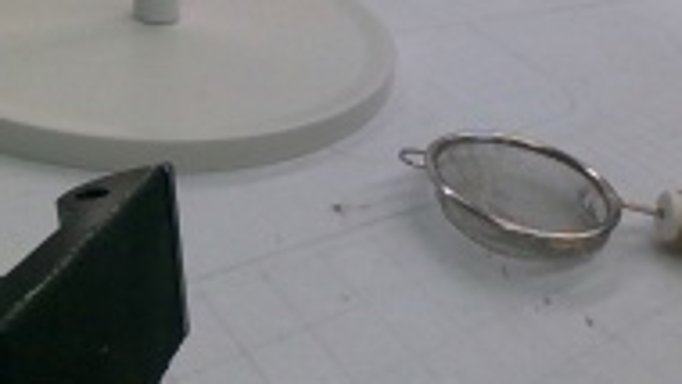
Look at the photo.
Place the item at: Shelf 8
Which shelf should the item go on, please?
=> The item should go on shelf 8.
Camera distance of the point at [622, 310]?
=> 24.1 centimeters
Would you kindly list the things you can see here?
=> I can see a mesh strainer, a round pale base with a post, a dark gripper part and a white surface with faint lines.
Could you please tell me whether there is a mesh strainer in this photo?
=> Yes, there is.
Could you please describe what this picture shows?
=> A metal mesh strainer rests on a white surface with faint lines and a few dark specks, near a round pale base, with a dark gripper part at the lower left.
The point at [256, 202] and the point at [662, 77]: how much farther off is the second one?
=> 14.2 centimeters
